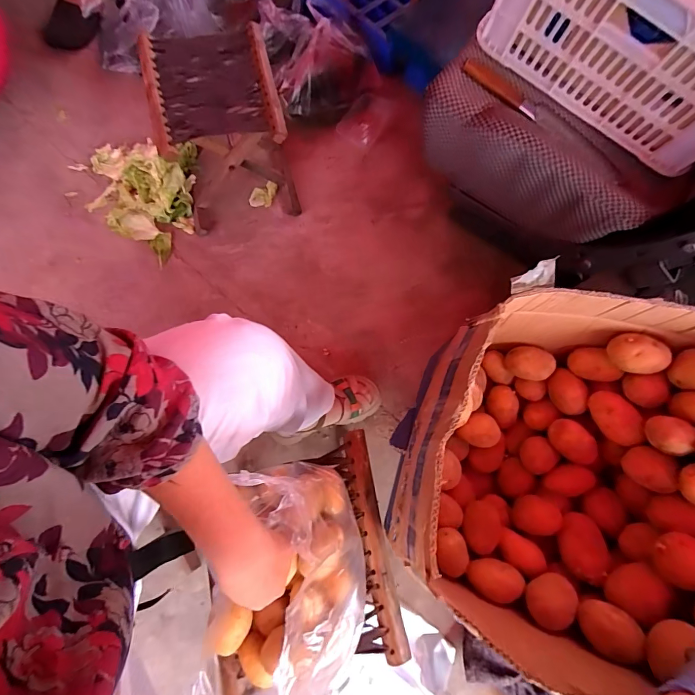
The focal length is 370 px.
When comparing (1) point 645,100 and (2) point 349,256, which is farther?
(2) point 349,256

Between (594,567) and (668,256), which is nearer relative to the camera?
(594,567)

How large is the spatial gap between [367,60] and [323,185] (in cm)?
53.6

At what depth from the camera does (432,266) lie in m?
1.041

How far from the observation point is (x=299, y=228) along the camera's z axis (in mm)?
1081

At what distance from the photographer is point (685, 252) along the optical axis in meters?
0.534

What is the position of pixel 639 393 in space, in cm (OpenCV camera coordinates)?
(35.9, 5.7, 46.1)

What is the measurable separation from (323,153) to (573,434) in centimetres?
110.5

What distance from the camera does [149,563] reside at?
0.442 meters

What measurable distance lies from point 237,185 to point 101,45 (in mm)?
855

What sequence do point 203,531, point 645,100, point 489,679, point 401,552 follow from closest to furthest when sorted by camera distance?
1. point 203,531
2. point 401,552
3. point 645,100
4. point 489,679

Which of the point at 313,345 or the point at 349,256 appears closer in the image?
the point at 313,345

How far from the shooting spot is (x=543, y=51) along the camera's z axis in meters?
0.562

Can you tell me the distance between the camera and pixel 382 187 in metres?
1.147

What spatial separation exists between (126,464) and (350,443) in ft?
1.049

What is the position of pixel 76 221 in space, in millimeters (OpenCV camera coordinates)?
(-779, -363, 1076)

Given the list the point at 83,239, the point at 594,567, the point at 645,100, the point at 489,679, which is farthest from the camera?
the point at 83,239

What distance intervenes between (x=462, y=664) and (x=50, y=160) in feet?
5.417

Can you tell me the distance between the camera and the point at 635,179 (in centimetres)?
63.1

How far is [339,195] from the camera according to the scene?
1155 mm

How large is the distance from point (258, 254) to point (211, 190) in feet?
0.812

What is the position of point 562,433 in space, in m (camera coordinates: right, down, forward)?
(0.286, 0.115, 0.500)

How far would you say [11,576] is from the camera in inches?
8.47
